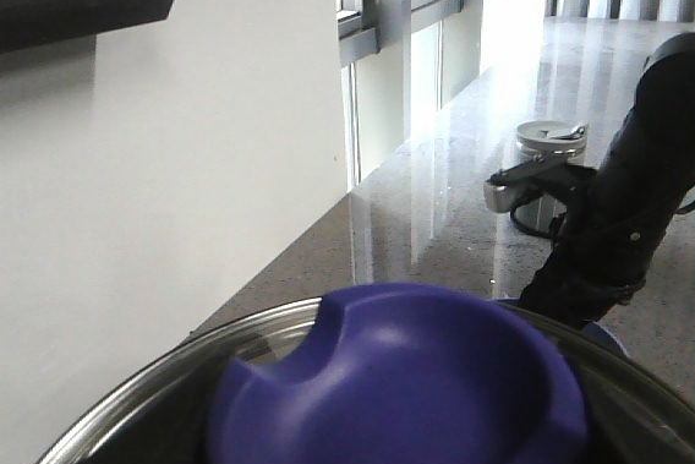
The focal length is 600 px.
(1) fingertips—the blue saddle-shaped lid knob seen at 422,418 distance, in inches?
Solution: 1.0 inches
